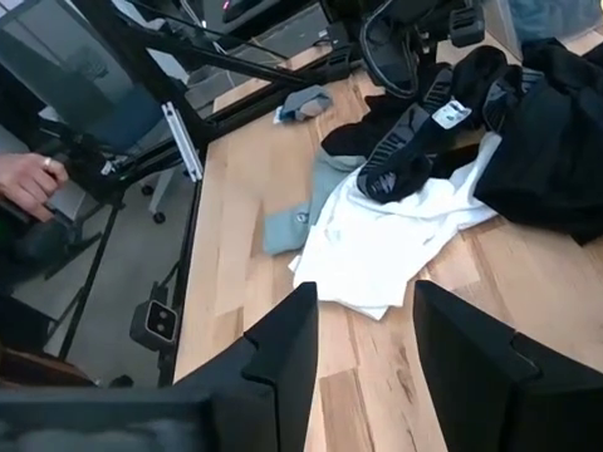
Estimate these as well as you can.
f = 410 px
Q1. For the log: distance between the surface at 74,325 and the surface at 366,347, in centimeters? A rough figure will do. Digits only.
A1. 225

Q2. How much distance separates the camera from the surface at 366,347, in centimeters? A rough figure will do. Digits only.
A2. 39

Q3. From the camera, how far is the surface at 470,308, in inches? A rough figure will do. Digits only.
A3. 3

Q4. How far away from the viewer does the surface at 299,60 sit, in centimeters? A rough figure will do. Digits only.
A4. 87

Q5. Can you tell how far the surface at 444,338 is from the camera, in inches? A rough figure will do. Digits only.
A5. 3

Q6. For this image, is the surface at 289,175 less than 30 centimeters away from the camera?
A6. No.

